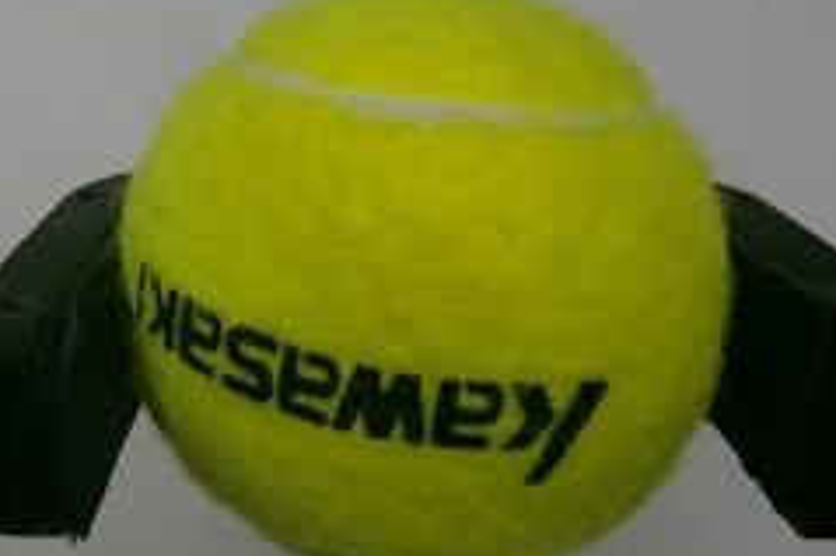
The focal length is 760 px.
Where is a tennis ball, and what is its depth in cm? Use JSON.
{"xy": [428, 260], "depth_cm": 6.2}
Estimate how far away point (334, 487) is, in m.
0.07
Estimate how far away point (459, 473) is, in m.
0.07
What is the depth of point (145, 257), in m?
0.07
